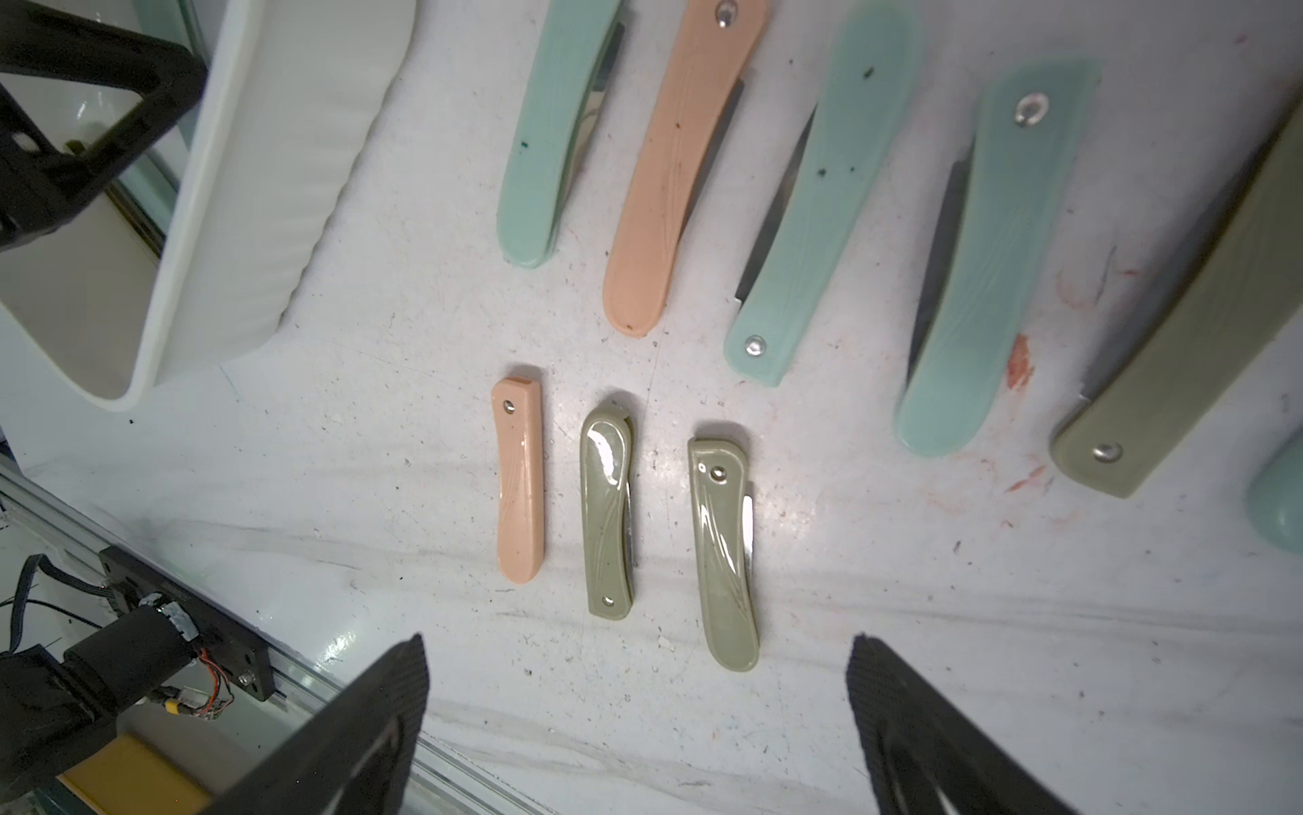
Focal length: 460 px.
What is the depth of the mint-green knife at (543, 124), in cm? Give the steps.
Real size ≈ 2.3 cm
Endpoints: (519, 117), (589, 139)
Apparent size = √((589 - 519)² + (139 - 117)²) = 73 px
Distance from the camera = focal length · real size / apparent size = 460 · 2.3 / 73 = 14.5 cm
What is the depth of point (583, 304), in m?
0.17
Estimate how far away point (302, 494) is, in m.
0.28
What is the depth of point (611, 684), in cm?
24.2
